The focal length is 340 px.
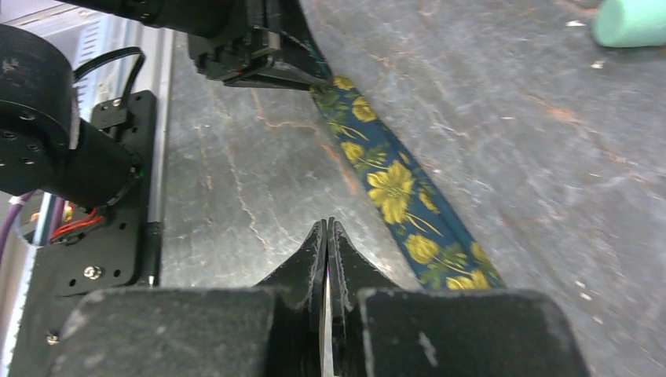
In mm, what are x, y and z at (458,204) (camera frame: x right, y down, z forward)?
(92, 11, 246)

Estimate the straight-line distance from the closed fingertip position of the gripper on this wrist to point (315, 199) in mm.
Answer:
122

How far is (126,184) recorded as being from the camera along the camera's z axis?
0.290 m

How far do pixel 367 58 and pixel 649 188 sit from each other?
23.6cm

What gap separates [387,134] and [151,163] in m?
0.220

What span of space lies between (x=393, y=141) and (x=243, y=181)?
0.425 ft

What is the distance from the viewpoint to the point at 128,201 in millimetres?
290

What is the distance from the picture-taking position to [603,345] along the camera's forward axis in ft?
0.640

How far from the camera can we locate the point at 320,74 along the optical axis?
0.867 feet

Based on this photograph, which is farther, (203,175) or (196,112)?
(196,112)

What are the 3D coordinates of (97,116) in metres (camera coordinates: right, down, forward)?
(-0.238, -0.074, 0.343)

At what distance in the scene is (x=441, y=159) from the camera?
0.263 meters

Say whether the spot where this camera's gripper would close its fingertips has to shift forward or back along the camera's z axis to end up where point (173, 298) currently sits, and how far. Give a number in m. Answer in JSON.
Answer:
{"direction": "back", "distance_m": 0.116}

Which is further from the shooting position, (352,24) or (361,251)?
(352,24)

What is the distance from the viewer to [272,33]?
0.204m

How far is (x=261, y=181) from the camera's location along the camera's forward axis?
287mm

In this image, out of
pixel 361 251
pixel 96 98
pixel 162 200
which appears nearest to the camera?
pixel 361 251

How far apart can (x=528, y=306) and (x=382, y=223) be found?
219 mm

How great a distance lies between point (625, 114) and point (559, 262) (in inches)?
5.04

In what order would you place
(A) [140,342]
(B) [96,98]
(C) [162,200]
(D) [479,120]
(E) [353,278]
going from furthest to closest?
(B) [96,98] → (C) [162,200] → (D) [479,120] → (E) [353,278] → (A) [140,342]

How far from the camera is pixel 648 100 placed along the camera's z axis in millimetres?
249

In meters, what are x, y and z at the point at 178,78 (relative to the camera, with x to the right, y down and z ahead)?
(-0.163, -0.118, 0.361)

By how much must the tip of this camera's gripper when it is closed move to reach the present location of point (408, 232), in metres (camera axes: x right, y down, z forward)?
(0.053, 0.012, 0.077)

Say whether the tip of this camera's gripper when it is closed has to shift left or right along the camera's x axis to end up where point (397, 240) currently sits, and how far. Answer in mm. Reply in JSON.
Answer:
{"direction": "right", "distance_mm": 46}

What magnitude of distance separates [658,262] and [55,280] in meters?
0.433

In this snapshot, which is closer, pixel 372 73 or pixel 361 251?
pixel 361 251

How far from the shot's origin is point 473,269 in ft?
0.682
